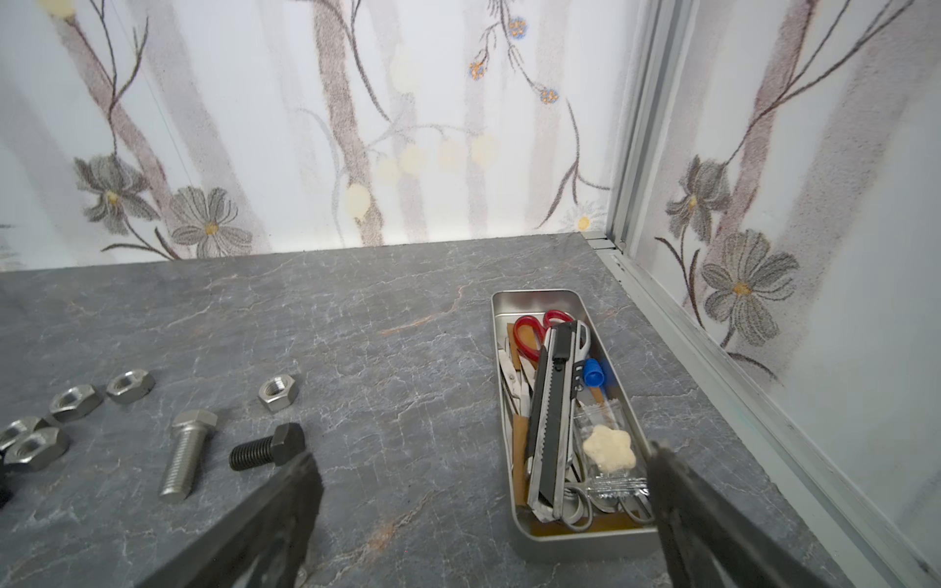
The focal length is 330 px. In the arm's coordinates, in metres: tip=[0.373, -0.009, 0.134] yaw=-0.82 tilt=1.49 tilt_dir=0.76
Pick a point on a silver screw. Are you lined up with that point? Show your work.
Silver screw: at (194, 425)
Spot straight below the gripper: below the picture
Error right in the picture ~ -0.199 m
Error up in the picture ~ 0.093 m
Picture right, in the arm's axes = (cos(yaw), sin(yaw)) = (cos(-0.82), sin(-0.82)) = (0.682, -0.731)
Picture up, in the arm's axes = (-sin(yaw), cos(yaw)) = (0.731, 0.682)
Move = error right * picture right + error up * picture up = -0.199 * (0.682, -0.731) + 0.093 * (0.731, 0.682) = (-0.068, 0.209) m
New position = tip + move = (0.373, -0.009) + (-0.068, 0.209) = (0.305, 0.200) m
Distance to move = sqrt((-0.068)**2 + 0.209**2) = 0.220 m
Lined up (within 0.02 m)? 0.220 >= 0.02, so no
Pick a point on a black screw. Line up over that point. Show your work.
Black screw: at (282, 446)
Spot straight below the gripper: below the picture
Error right in the picture ~ -0.129 m
Error up in the picture ~ 0.076 m
Picture right, in the arm's axes = (cos(yaw), sin(yaw)) = (cos(-0.82), sin(-0.82)) = (0.682, -0.731)
Picture up, in the arm's axes = (-sin(yaw), cos(yaw)) = (0.731, 0.682)
Move = error right * picture right + error up * picture up = -0.129 * (0.682, -0.731) + 0.076 * (0.731, 0.682) = (-0.032, 0.146) m
New position = tip + move = (0.373, -0.009) + (-0.032, 0.146) = (0.341, 0.137) m
Distance to move = sqrt((-0.032)**2 + 0.146**2) = 0.149 m
Already lined up (within 0.02 m)? 0.149 >= 0.02, so no
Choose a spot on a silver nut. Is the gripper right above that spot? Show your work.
Silver nut: at (132, 384)
Spot straight below the gripper: below the picture
Error right in the picture ~ -0.280 m
Error up in the picture ~ 0.133 m
Picture right, in the arm's axes = (cos(yaw), sin(yaw)) = (cos(-0.82), sin(-0.82)) = (0.682, -0.731)
Picture up, in the arm's axes = (-sin(yaw), cos(yaw)) = (0.731, 0.682)
Move = error right * picture right + error up * picture up = -0.280 * (0.682, -0.731) + 0.133 * (0.731, 0.682) = (-0.094, 0.295) m
New position = tip + move = (0.373, -0.009) + (-0.094, 0.295) = (0.279, 0.286) m
Distance to move = sqrt((-0.094)**2 + 0.295**2) = 0.310 m
Lined up (within 0.02 m)? 0.310 >= 0.02, so no
